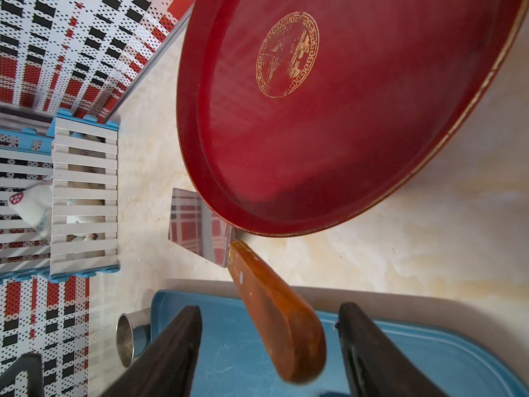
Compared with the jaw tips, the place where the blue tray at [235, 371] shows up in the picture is lower.
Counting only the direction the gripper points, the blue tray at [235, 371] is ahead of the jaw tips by 0.060 metres.
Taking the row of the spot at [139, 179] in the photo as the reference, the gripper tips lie below it.
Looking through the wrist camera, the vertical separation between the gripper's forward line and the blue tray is 0.154 metres down.
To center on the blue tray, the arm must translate left.
